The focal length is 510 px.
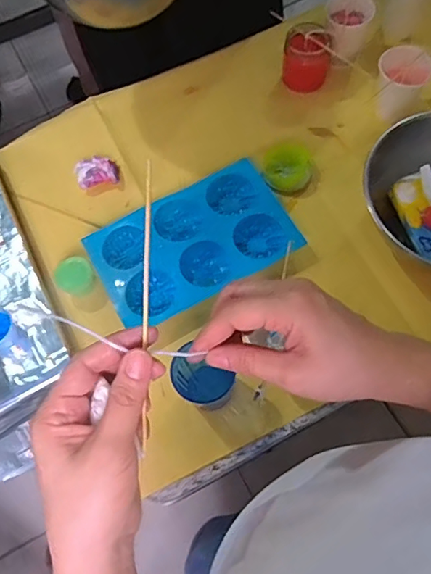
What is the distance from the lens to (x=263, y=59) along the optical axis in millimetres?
837

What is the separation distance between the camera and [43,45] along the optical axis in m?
1.683

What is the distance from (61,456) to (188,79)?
70.3 centimetres

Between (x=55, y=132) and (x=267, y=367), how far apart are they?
2.093ft

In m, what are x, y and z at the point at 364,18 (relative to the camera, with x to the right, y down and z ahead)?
(0.226, -0.407, 0.771)

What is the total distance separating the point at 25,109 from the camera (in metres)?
1.678

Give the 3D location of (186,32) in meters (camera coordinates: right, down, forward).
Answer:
(-0.050, -0.442, 0.883)

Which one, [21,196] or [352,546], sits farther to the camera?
[21,196]

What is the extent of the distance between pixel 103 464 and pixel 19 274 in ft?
1.479

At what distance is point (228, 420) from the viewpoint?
0.616 metres

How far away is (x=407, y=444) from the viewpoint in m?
0.336

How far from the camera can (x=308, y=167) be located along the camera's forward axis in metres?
0.742

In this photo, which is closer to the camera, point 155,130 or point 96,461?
point 96,461

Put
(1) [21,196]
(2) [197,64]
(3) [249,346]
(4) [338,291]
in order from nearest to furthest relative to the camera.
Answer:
1. (3) [249,346]
2. (4) [338,291]
3. (1) [21,196]
4. (2) [197,64]

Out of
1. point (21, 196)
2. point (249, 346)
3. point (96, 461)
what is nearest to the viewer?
point (96, 461)

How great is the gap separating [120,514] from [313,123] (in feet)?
2.180

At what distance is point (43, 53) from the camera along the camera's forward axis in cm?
168.2

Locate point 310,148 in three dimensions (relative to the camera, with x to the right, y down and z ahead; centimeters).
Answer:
(13.9, -20.2, 74.6)

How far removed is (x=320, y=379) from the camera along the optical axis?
0.310 metres

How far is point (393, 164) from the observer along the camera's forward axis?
728 millimetres

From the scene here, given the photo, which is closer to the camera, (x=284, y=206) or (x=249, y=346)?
(x=249, y=346)

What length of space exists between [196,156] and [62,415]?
569mm

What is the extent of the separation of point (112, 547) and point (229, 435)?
33.4 cm
